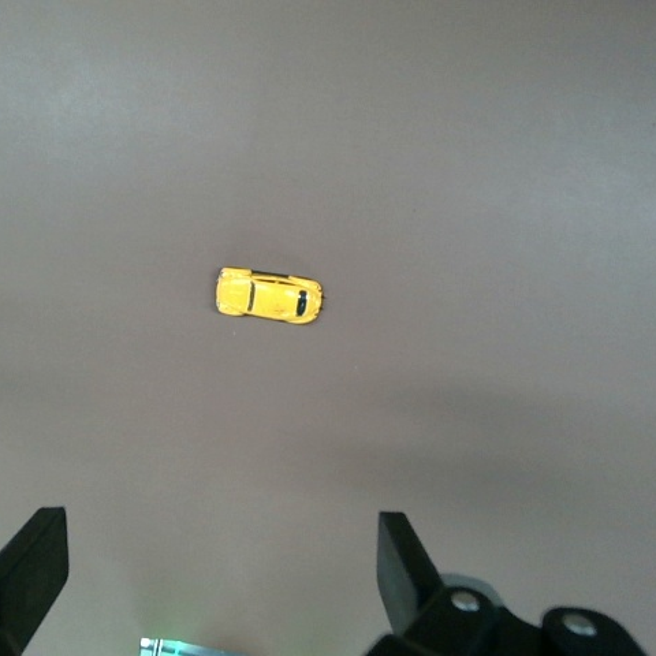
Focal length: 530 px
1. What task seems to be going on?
The gripper seems to be getting ready to pick up a small toy.
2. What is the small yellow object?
A toy car.
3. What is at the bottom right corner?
It is a black gripper finger with metal screws.
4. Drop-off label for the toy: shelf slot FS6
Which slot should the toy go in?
The toy should go in shelf slot FS6.
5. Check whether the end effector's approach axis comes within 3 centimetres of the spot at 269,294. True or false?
false
